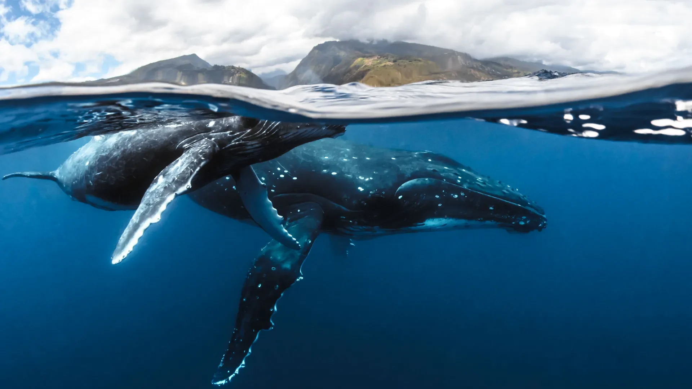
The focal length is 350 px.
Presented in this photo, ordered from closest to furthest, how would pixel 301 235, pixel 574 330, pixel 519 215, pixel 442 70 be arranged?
pixel 442 70 → pixel 301 235 → pixel 519 215 → pixel 574 330

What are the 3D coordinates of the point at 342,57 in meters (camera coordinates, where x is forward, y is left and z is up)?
(4.86, 0.04, 1.92)

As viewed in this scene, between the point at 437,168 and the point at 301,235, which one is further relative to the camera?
the point at 437,168

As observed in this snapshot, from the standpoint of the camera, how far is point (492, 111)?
648cm

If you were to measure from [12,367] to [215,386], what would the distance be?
9.02 meters

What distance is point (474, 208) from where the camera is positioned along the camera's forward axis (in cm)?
702

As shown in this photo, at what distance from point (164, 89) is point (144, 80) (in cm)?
33

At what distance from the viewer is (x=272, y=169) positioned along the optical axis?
671 cm

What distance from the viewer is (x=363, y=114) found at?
21.2ft

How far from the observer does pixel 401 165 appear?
7.19 meters

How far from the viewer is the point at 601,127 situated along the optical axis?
7.01 m

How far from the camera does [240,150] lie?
465cm

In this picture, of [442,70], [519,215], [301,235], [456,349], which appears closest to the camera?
[442,70]

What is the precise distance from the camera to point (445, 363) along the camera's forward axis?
10719 millimetres

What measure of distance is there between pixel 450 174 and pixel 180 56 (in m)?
5.29

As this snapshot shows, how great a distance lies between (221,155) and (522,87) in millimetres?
4555

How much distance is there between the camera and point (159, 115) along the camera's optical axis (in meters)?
6.23

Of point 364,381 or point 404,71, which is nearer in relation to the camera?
point 404,71

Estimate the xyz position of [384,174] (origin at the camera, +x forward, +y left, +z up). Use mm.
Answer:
(6922, -758, 406)

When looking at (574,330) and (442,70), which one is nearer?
(442,70)

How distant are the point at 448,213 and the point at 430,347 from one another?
6541mm

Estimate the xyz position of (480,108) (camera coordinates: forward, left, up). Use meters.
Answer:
(6.32, -2.44, 1.56)

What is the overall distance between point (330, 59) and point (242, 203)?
332 cm
